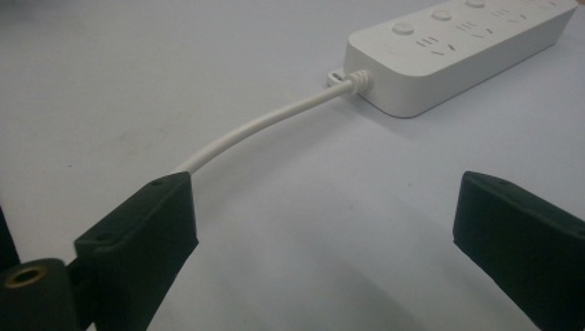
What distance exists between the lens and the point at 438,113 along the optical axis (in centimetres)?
19.6

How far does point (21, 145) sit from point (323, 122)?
0.18m

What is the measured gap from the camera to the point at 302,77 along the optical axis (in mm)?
227

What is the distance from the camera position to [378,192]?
0.15m

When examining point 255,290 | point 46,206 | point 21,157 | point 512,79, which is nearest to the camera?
point 255,290

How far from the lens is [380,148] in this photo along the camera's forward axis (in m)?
0.17

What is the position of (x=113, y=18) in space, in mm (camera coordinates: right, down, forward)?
(-182, -150, 304)

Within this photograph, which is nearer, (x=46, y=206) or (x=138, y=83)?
(x=46, y=206)

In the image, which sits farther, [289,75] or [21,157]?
[289,75]

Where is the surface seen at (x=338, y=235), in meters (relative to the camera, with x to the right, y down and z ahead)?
(0.021, 0.032, 0.138)

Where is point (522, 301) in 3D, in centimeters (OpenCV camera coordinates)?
(5.6, 3.3, 7.3)

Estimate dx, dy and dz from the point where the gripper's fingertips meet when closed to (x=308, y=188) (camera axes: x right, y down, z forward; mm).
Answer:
(0, 5, 44)

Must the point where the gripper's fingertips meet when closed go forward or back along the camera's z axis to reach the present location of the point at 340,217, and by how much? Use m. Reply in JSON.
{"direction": "forward", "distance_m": 0.032}

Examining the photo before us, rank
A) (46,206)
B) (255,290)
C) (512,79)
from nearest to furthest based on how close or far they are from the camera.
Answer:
(255,290) → (46,206) → (512,79)

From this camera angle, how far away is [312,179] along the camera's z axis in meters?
0.16

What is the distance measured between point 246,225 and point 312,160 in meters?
0.05

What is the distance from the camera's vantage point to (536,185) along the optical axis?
15.8cm

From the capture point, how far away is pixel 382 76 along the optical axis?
183 mm

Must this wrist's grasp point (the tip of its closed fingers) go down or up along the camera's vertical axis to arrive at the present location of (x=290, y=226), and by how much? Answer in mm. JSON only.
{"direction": "down", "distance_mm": 22}

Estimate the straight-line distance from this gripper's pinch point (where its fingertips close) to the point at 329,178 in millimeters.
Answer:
49

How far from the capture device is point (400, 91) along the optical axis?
0.589 feet

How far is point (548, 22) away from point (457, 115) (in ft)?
0.38

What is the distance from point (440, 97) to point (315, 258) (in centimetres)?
13.7

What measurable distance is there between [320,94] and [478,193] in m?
0.11

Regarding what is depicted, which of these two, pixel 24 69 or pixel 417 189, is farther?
pixel 24 69

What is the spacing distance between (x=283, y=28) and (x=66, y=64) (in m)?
0.19

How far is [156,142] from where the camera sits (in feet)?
0.59
